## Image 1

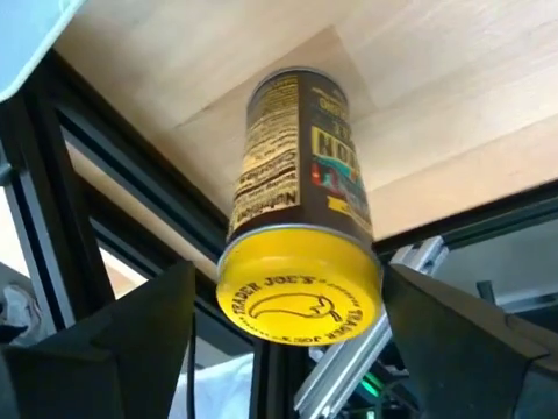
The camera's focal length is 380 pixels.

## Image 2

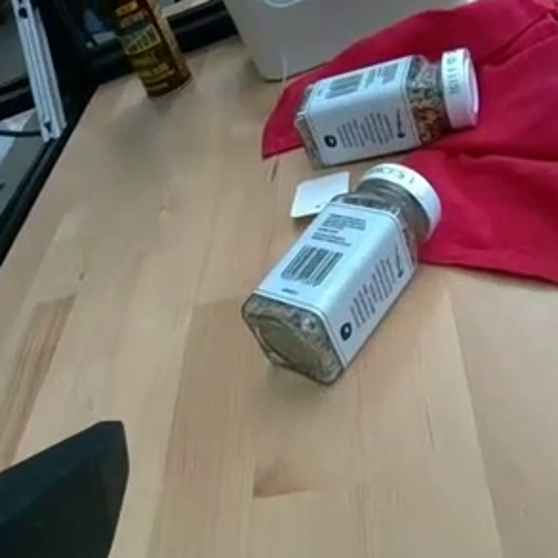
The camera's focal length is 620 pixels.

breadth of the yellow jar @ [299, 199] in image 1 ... 0.046m.
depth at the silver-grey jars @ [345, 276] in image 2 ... 0.268m.
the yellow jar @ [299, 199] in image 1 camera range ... 0.114m.
